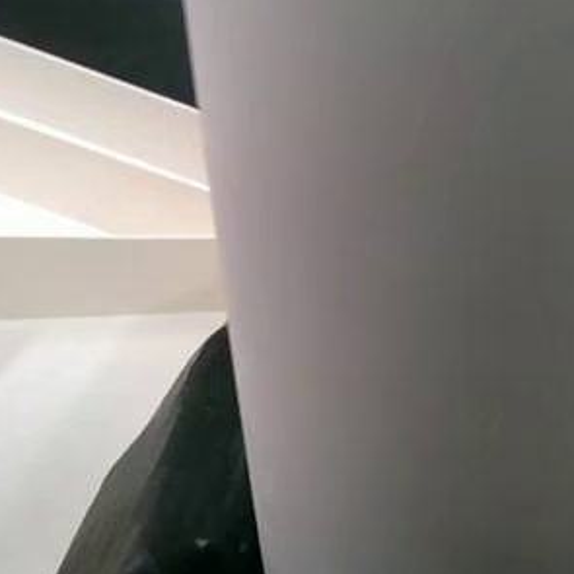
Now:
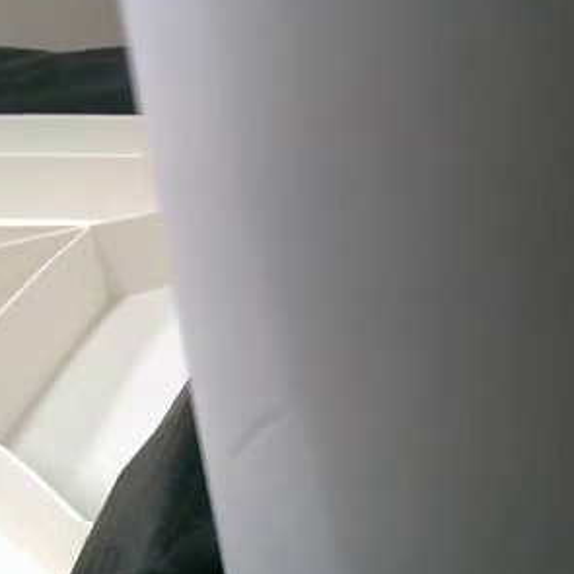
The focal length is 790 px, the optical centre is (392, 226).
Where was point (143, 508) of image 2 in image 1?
on the gripper
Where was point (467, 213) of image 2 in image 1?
out of view
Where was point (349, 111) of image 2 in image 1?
out of view
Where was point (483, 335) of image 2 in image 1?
out of view
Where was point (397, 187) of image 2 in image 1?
out of view
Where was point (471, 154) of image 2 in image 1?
out of view
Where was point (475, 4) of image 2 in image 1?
out of view
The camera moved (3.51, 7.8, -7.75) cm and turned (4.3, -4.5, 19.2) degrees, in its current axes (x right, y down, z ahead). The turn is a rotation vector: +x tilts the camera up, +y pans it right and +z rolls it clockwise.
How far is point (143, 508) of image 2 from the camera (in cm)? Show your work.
Same point in image 1: it moves with the camera, so can't triangulate
Estimated depth ≈ 6.1 cm
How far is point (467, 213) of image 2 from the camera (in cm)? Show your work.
Same point in image 1: out of view, so can't triangulate
Estimated depth ≈ 4.3 cm
